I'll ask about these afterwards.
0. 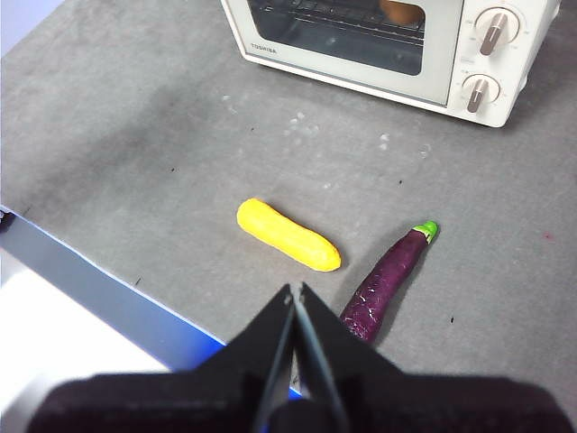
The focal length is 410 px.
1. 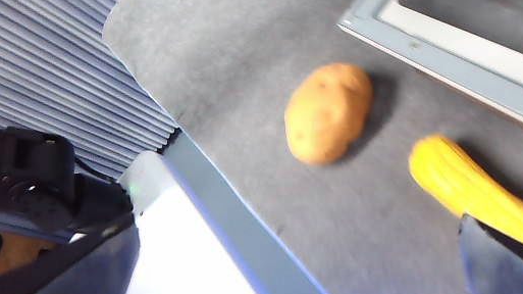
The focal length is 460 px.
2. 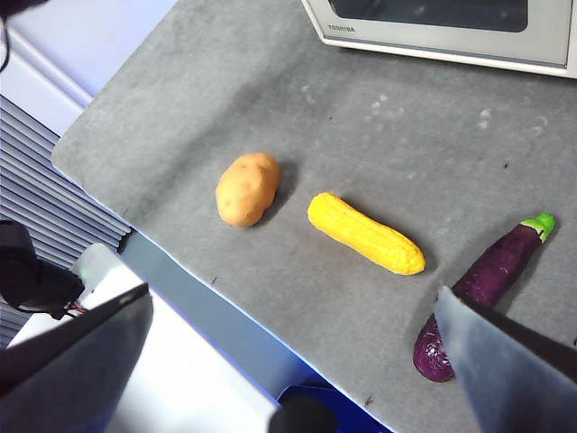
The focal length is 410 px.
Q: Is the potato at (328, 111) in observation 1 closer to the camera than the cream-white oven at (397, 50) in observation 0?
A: Yes
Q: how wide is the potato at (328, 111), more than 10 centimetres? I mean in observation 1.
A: No
